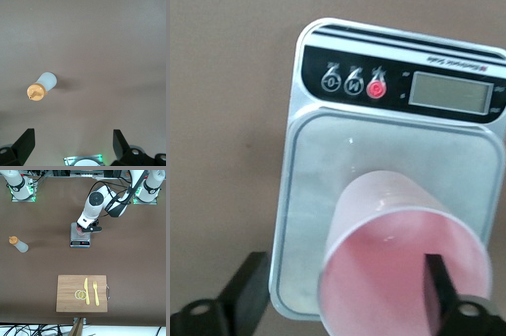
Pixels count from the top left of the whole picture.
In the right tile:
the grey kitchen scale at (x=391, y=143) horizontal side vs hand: Right.
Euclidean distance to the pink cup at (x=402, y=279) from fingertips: 6.7 centimeters.
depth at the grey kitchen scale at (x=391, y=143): 24.0 centimeters.
